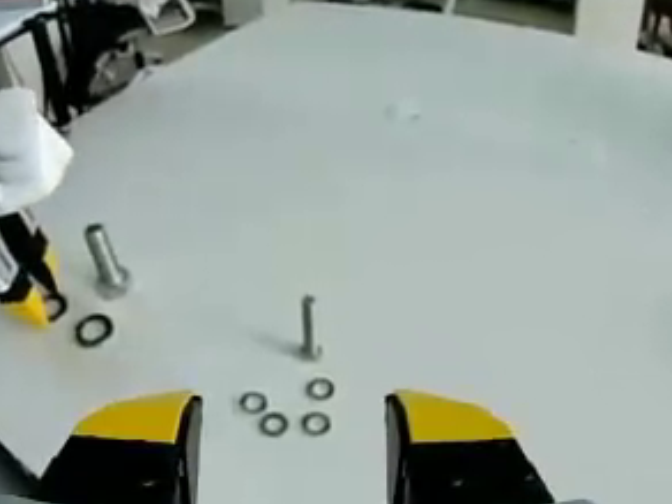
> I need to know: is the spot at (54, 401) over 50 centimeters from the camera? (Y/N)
N.
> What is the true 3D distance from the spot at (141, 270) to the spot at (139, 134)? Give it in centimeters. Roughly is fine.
The distance is about 28 centimeters.
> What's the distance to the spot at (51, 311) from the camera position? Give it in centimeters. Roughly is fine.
Its depth is about 37 centimeters.
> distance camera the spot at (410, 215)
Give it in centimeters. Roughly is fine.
The depth is 47 centimeters.
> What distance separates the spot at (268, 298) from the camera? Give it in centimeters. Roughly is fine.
Roughly 39 centimeters from the viewpoint.
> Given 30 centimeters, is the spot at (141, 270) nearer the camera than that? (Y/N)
N.
